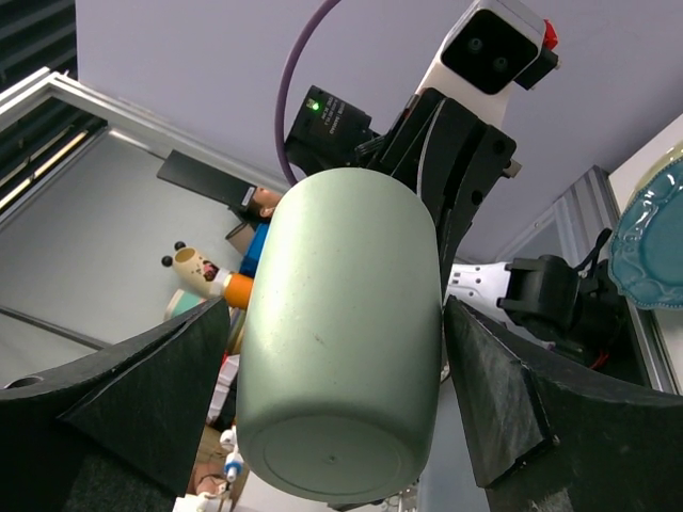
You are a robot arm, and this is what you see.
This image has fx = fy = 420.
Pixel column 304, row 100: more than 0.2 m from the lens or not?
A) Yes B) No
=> A)
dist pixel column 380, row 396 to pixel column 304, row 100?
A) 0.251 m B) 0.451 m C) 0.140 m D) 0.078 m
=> A)
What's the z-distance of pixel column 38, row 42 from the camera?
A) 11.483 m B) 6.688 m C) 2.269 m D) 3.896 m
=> C)
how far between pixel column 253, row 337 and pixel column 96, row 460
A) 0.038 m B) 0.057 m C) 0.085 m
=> B)
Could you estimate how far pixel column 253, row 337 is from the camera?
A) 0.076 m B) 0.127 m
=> B)
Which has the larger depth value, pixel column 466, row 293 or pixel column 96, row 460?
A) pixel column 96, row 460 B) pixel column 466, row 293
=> B)
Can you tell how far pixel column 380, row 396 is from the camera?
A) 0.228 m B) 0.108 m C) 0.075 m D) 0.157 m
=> B)
